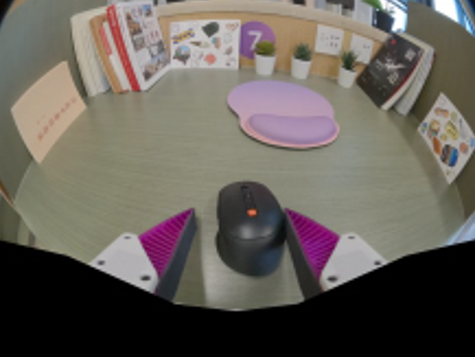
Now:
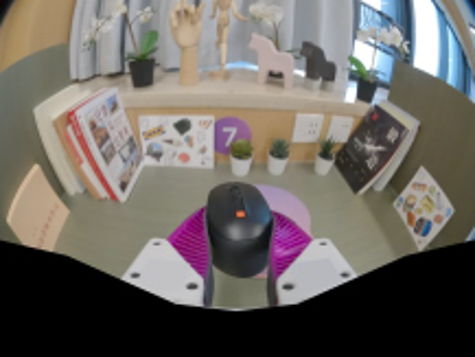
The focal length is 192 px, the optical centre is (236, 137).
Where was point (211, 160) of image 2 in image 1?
[236, 62]
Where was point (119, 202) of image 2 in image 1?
[140, 91]
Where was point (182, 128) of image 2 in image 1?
[210, 30]
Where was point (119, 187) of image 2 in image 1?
[143, 75]
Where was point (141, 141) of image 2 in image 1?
[169, 45]
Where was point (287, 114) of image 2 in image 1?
[309, 24]
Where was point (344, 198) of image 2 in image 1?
[369, 108]
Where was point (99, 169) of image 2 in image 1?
[127, 56]
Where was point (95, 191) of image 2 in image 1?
[117, 83]
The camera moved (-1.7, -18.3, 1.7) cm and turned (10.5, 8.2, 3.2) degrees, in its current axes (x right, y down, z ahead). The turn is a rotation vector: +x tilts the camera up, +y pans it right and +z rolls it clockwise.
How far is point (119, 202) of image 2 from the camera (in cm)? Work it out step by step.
In image 1: (140, 91)
Lens distortion: too large to triangulate
Depth ≈ 39.0 cm
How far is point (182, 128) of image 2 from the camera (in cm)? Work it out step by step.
In image 1: (210, 30)
Lens distortion: too large to triangulate
Depth ≈ 50.1 cm
